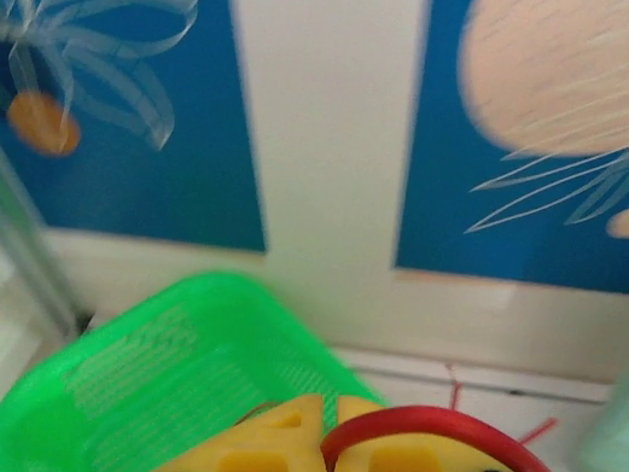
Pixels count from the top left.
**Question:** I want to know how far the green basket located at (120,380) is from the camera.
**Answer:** 0.483 m

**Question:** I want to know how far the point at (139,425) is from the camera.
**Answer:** 0.479 m

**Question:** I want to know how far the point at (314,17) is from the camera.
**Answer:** 0.310 m

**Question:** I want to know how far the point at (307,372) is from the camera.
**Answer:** 0.450 m

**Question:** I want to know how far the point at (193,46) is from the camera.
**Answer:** 0.339 m

